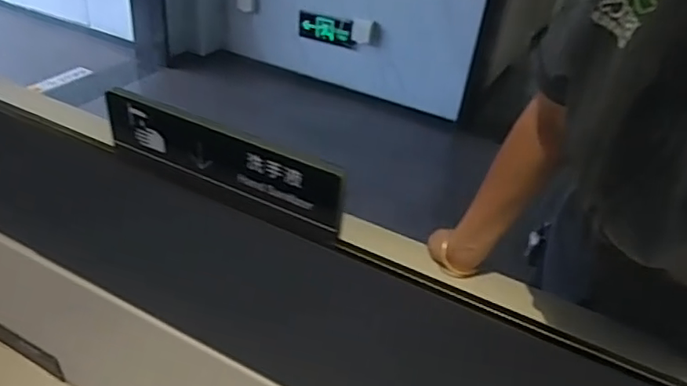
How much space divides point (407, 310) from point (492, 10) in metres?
2.092

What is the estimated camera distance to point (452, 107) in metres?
2.587

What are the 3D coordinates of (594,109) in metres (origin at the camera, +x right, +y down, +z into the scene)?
(0.268, -0.086, 0.669)

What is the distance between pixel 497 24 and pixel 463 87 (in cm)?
26.3

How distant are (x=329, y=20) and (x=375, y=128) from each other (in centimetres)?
50.9

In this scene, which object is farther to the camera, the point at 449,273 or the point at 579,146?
the point at 449,273

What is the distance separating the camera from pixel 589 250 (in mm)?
852

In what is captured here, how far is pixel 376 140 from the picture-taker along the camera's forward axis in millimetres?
2760

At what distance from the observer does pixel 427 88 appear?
260.2 centimetres

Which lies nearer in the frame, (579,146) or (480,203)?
(579,146)

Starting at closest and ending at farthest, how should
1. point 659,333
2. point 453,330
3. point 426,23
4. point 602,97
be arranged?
point 453,330, point 602,97, point 659,333, point 426,23

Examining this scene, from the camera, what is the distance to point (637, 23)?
2.029 feet

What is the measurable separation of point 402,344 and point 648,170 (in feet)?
1.025

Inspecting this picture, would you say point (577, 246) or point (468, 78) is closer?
point (577, 246)

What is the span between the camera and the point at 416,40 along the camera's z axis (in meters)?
2.560

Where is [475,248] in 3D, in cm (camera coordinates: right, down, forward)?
(18.2, 8.0, 82.5)

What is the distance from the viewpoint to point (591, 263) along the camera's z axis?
846 mm

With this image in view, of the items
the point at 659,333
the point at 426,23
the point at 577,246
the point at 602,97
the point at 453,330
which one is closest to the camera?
the point at 453,330

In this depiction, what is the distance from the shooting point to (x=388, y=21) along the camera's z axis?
2585 mm

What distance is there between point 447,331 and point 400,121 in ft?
7.386

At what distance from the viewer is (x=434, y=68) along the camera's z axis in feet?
8.379

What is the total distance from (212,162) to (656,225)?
1.615ft

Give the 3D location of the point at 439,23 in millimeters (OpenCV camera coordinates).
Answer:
(377, -662, 2487)
